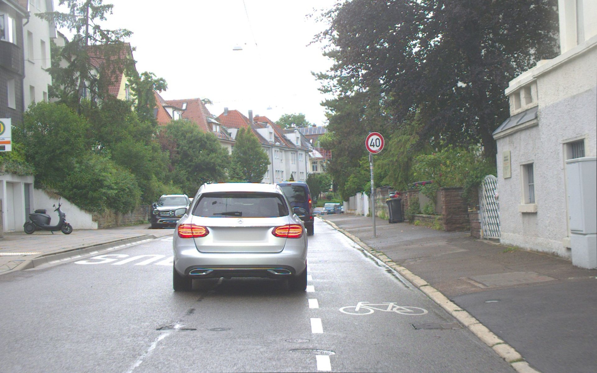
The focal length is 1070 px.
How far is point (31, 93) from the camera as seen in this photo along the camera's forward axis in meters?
56.3

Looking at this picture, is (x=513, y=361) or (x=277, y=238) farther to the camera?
(x=277, y=238)

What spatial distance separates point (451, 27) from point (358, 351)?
47.0 ft

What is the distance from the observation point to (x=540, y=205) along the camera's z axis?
1779cm

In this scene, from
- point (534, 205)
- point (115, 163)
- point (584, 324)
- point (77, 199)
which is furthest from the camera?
point (115, 163)

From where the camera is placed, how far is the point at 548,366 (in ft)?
26.8

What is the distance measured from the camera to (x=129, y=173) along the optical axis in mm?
55428

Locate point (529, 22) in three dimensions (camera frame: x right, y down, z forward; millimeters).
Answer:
(4878, -3325, 22252)

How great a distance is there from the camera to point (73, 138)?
4813 centimetres

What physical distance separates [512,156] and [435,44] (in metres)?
3.53

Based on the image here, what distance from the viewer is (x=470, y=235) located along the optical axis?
25.1 metres

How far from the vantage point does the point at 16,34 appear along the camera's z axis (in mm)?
53050

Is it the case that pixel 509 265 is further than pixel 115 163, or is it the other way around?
pixel 115 163

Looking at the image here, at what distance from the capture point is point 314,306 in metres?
12.5

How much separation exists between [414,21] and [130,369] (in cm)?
1592

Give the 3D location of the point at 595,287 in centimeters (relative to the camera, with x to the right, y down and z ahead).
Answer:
(337, 118, 1201)

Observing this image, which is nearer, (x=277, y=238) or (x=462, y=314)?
(x=462, y=314)

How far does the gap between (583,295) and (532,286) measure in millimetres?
1362

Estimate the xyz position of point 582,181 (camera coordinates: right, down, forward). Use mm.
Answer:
(3769, -8, 14036)

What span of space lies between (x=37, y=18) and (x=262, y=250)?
157ft

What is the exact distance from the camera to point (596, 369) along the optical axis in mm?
7881

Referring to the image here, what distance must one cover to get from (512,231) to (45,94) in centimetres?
4303

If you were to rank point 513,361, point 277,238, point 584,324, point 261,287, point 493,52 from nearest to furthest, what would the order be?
point 513,361 < point 584,324 < point 277,238 < point 261,287 < point 493,52
